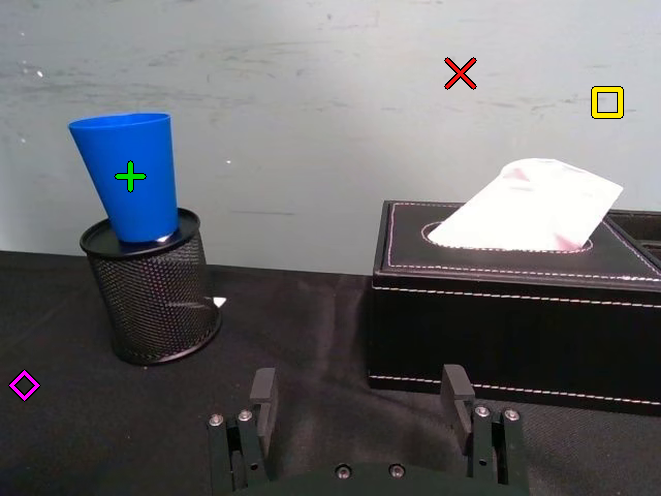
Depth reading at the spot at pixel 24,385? 29.6 centimeters
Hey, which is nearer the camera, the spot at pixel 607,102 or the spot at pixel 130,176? the spot at pixel 130,176
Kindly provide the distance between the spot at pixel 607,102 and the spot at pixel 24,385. 70.6 centimeters
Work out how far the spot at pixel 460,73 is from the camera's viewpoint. 55.5 centimeters
